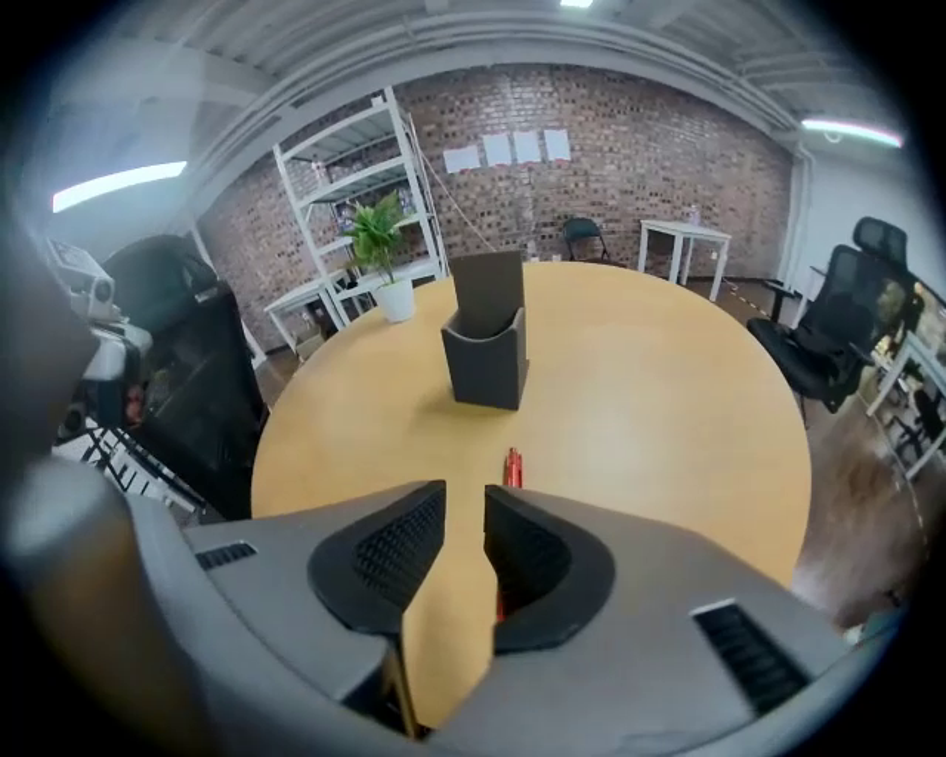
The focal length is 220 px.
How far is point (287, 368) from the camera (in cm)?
220.4
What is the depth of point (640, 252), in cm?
184.2
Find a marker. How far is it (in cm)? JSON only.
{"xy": [512, 469], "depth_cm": 19.4}
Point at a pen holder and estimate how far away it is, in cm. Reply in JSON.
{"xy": [488, 348], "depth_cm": 22.3}
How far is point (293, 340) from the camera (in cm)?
210.7
